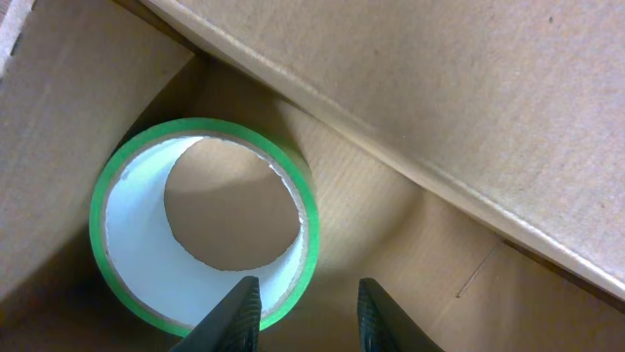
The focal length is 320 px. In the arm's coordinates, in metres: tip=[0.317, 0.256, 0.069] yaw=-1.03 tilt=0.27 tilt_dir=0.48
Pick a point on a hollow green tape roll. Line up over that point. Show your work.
Hollow green tape roll: pixel (127, 200)
Where the gripper would land: (308, 250)
Offset right in the picture ≈ -0.079 m
Offset up in the picture ≈ 0.017 m
Picture right, in the arm's axes = (cos(yaw), sin(yaw)) = (cos(-1.03), sin(-1.03)) = (0.515, -0.857)
Picture up, in the arm's axes = (-sin(yaw), cos(yaw)) = (0.857, 0.515)
Move = offset right · picture right + offset up · picture up = -0.079 · (0.515, -0.857) + 0.017 · (0.857, 0.515) = (-0.026, 0.076) m
Target = tip + move = (0.317, 0.256) + (-0.026, 0.076) = (0.291, 0.332) m
Distance to move = √((-0.026)² + 0.076²) = 0.080 m
Lined up already (within 0.02 m)? 0.080 ≥ 0.02, so no
